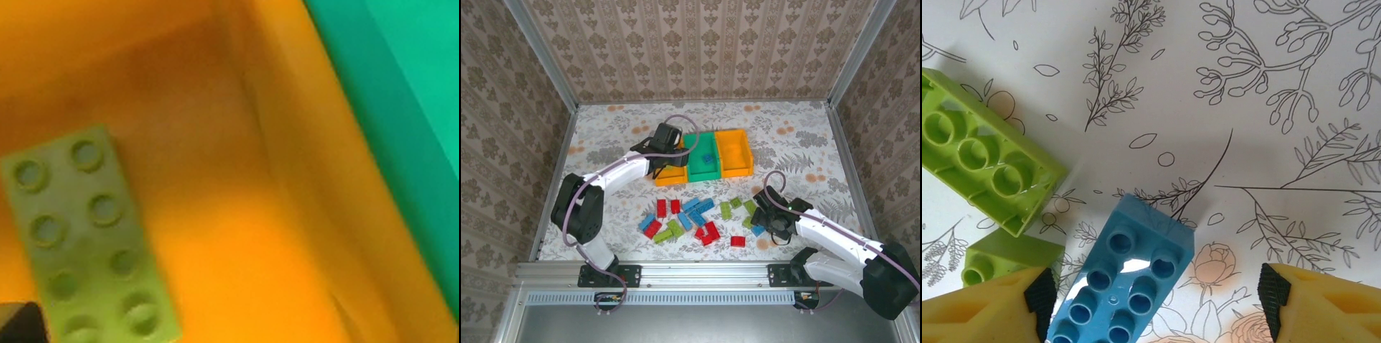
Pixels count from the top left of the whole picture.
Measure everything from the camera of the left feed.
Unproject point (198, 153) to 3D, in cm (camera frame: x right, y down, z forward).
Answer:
(-1.0, -0.6, 20.0)

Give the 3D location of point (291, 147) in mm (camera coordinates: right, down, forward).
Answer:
(15, -6, 151)

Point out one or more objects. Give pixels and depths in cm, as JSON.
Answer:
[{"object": "lime brick", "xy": [91, 245], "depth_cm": 17.8}]

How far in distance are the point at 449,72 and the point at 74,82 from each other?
0.120 meters

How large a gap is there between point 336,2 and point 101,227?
0.299 feet

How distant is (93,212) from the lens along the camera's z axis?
178 millimetres

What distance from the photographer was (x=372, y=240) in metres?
0.123

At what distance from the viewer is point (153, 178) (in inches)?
7.85

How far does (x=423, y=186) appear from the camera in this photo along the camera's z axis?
0.399 feet

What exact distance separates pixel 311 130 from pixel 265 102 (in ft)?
0.136

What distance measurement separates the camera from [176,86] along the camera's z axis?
0.664 ft

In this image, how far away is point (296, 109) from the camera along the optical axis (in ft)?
0.418

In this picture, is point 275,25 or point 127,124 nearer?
point 275,25

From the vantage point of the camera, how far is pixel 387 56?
12.5 centimetres

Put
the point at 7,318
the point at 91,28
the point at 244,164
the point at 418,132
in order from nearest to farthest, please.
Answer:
the point at 7,318 → the point at 418,132 → the point at 91,28 → the point at 244,164

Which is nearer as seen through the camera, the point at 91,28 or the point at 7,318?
the point at 7,318

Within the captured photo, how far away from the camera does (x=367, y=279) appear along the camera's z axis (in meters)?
0.129
